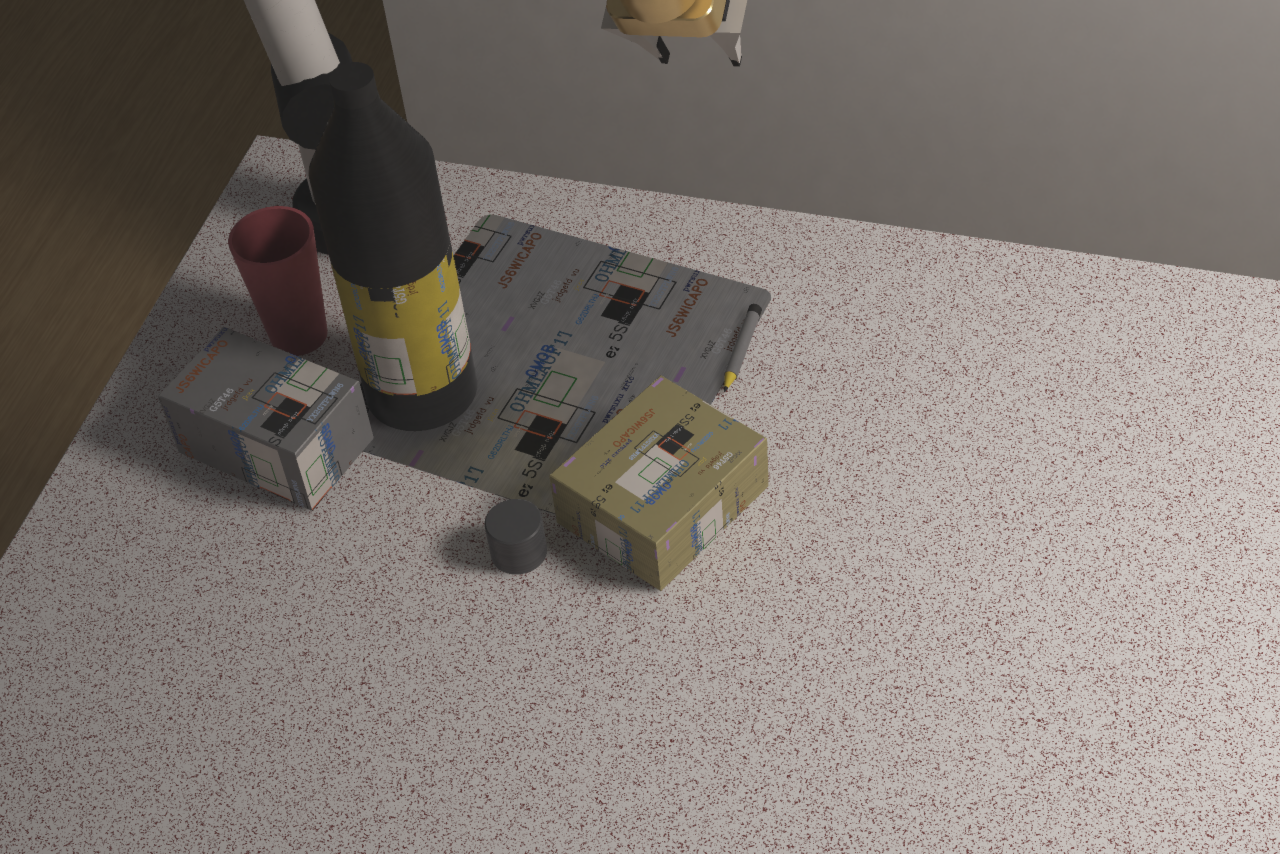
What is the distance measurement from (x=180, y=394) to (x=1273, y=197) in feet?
3.46

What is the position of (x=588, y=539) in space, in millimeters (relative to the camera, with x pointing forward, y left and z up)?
(1458, 37, -81)

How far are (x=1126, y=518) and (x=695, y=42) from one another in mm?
751

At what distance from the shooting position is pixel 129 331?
277.1cm

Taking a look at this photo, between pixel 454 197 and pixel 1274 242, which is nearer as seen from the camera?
pixel 454 197

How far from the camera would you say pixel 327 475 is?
1.50 meters

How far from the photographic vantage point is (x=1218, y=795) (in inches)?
50.97

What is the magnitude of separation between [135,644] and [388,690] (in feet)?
0.63

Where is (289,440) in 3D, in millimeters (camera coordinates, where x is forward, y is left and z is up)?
(1460, 254, -10)

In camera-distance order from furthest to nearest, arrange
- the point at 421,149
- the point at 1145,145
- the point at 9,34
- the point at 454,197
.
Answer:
the point at 9,34 > the point at 1145,145 > the point at 454,197 > the point at 421,149

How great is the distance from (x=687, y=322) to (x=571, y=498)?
0.23 m

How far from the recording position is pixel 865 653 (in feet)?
4.54

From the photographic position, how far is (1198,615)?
1387mm

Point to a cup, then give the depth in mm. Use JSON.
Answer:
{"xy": [282, 276], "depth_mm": 1533}

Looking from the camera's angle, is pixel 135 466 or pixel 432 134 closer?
pixel 135 466

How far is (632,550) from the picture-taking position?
4.658 feet

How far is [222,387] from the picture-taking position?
1499mm

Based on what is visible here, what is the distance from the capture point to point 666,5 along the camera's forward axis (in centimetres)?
153.4
